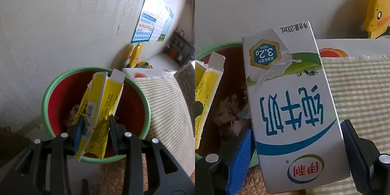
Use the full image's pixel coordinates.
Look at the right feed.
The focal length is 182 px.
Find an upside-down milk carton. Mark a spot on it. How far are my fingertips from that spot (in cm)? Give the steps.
Where the fingertips would meet: pixel (300, 129), depth: about 12.9 cm
Upside-down milk carton: pixel (293, 113), depth: about 10.4 cm
Ahead = object depth - fingertip depth = 10.4 - 12.9 = -2.5 cm
Right of the fingertips: about -0.4 cm
Down from the fingertips: about -1.7 cm
Straight-line distance = sqrt(ahead^2 + right^2 + down^2) = sqrt((-2.5)^2 + (-0.4)^2 + (-1.7)^2) = 3.0 cm
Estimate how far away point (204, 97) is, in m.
0.211
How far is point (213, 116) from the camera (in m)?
0.409
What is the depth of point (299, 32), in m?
0.123
